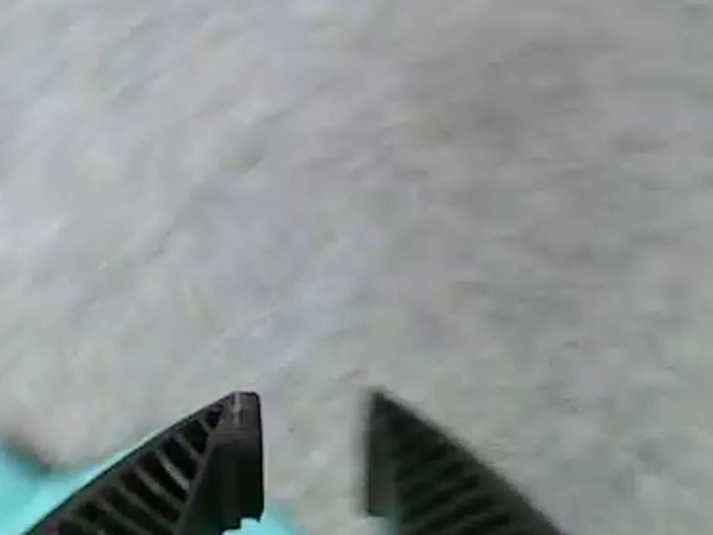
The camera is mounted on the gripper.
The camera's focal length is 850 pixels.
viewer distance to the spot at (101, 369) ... 31.8 centimeters
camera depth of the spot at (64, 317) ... 32.3 centimeters
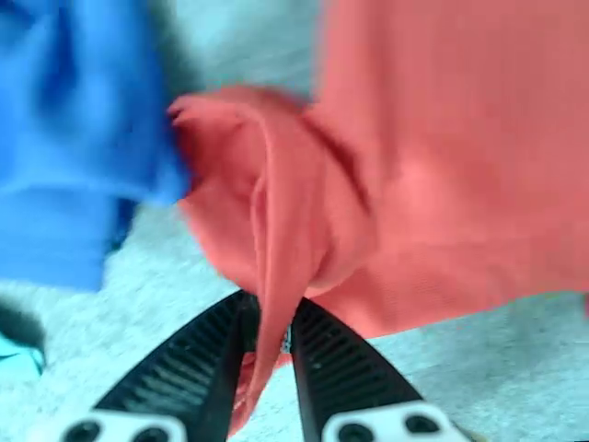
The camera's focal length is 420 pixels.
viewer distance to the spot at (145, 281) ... 18.7 centimeters
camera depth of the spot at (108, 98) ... 11.4 centimeters
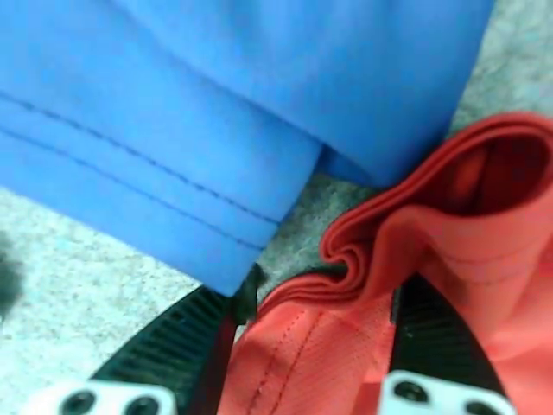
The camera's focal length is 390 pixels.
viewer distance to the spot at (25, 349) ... 13.1 centimeters
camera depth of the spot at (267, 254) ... 11.4 centimeters
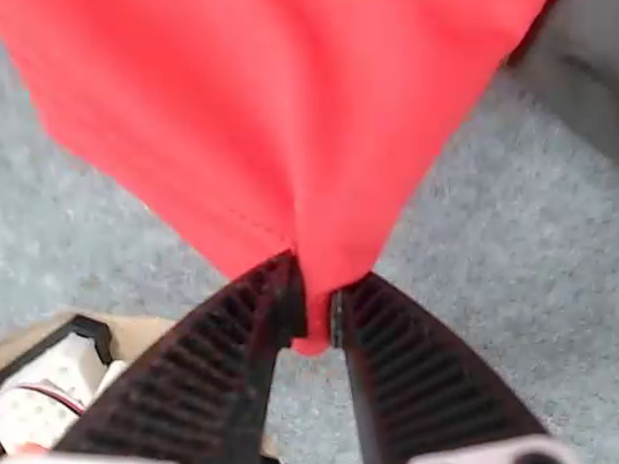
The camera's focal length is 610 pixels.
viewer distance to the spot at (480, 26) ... 14.2 centimeters
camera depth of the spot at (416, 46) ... 14.2 centimeters
